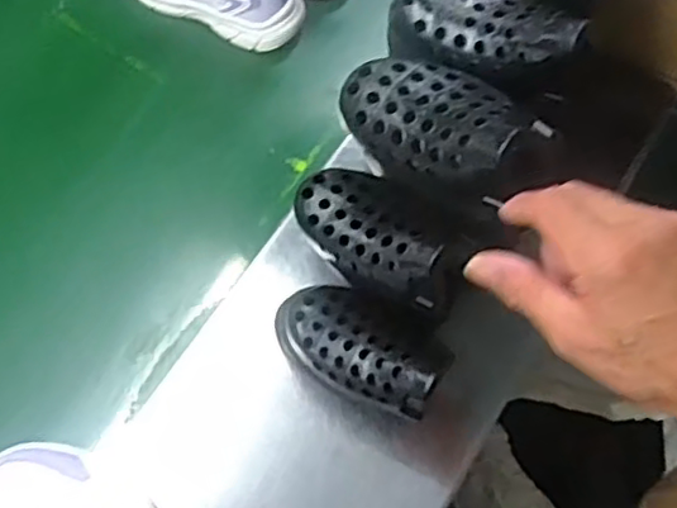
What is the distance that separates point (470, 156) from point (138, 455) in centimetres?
33.3

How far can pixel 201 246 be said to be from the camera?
0.701m

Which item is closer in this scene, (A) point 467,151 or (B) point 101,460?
(A) point 467,151

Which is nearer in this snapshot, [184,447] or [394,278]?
[394,278]

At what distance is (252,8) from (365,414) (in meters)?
0.396

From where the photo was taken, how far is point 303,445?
0.604 m

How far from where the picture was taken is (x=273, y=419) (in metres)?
0.607

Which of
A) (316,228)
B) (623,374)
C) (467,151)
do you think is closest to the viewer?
(623,374)

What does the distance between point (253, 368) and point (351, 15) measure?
0.400 metres

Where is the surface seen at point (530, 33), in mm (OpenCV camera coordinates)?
(128, -151, 520)

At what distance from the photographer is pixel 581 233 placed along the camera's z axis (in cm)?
37.8

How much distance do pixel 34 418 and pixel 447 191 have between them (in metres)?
0.401

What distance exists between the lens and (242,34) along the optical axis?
2.436ft

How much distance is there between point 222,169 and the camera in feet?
2.356

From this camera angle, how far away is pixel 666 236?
374mm

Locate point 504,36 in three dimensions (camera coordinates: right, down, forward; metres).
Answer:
(0.113, -0.153, 0.531)

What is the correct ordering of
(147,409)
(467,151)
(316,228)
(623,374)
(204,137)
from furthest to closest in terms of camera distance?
1. (204,137)
2. (147,409)
3. (316,228)
4. (467,151)
5. (623,374)

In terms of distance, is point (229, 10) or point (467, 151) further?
point (229, 10)

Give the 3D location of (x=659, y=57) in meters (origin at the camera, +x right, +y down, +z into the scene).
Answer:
(0.290, -0.182, 0.721)

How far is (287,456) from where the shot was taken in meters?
0.599

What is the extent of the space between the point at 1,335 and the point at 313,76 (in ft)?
1.277

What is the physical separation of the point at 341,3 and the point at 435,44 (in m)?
0.288

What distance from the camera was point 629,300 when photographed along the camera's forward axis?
0.362 m
